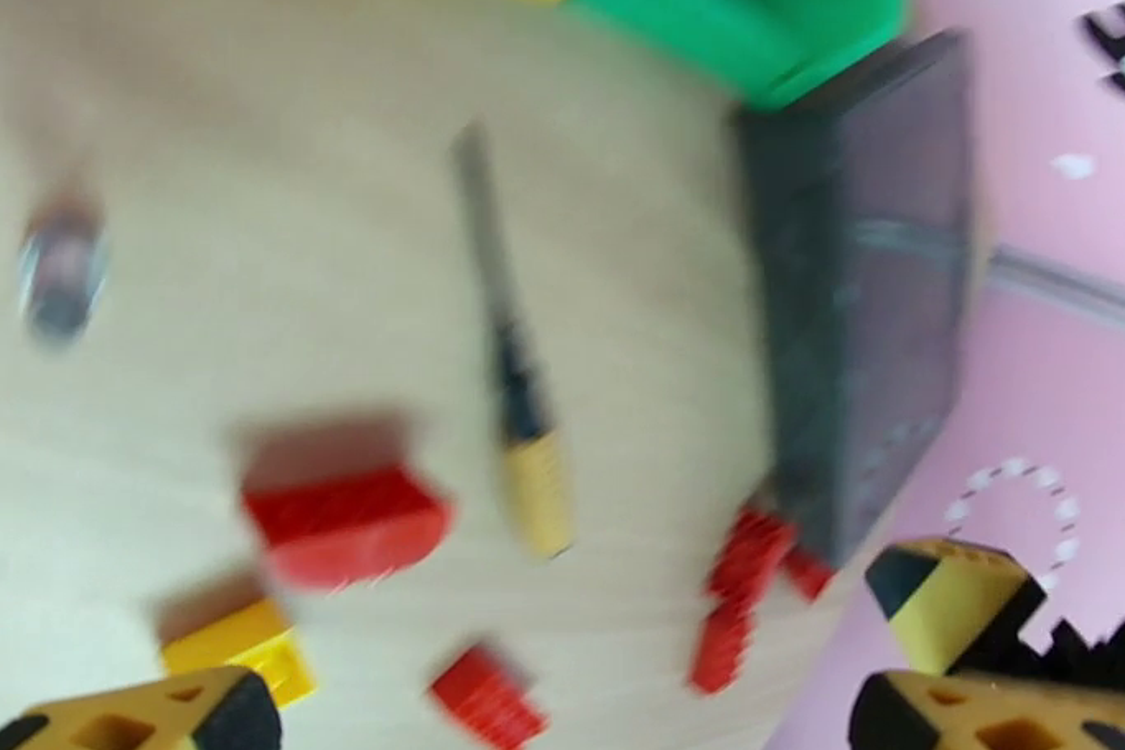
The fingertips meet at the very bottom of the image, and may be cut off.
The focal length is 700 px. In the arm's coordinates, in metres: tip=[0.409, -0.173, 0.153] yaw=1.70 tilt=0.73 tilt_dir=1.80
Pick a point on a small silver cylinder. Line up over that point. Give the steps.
Small silver cylinder: at (60, 266)
Where the gripper would land: (241, 398)
Error right in the image ≈ -0.046 m
Error up in the image ≈ 0.053 m
Image right, in the arm's axes = (cos(yaw), sin(yaw)) = (cos(1.70), sin(1.70)) = (-0.129, 0.992)
Image up, in the arm's axes = (-sin(yaw), cos(yaw)) = (-0.992, -0.129)
Move = error right × image right + error up × image up = -0.046 × (-0.129, 0.992) + 0.053 × (-0.992, -0.129) = (-0.047, -0.052) m
New position = tip + move = (0.409, -0.173) + (-0.047, -0.052) = (0.362, -0.225) m
Distance to move = √((-0.047)² + (-0.052)²) = 0.070 m
Lined up already (within 0.02 m)? 0.070 ≥ 0.02, so no
